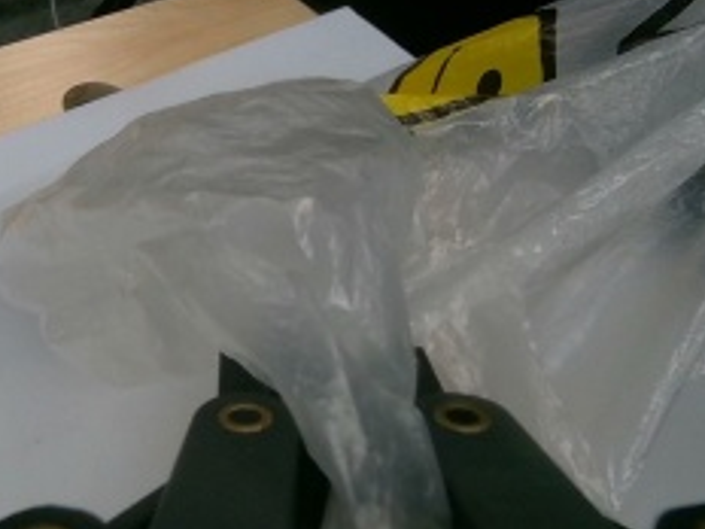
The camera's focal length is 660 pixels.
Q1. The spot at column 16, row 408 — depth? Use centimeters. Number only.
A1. 27.5

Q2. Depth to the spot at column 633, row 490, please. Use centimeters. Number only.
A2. 37.2

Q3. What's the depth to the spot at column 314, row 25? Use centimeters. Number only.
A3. 55.0

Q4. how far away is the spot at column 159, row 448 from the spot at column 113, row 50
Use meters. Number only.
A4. 0.325

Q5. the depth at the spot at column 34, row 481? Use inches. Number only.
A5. 10.2

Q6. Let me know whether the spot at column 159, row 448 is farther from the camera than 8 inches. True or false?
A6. true

